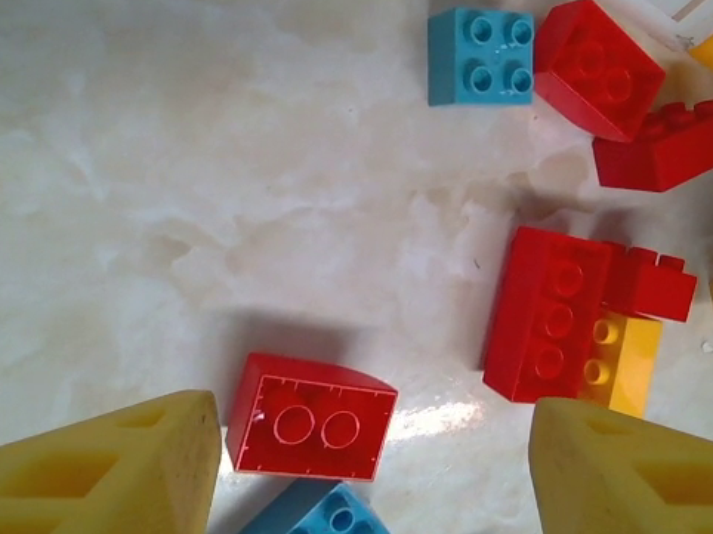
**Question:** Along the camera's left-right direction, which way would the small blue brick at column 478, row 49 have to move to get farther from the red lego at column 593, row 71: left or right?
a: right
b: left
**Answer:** b: left

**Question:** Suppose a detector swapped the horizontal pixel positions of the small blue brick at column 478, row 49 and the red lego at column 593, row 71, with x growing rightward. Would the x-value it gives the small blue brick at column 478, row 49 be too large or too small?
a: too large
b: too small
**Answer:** a: too large

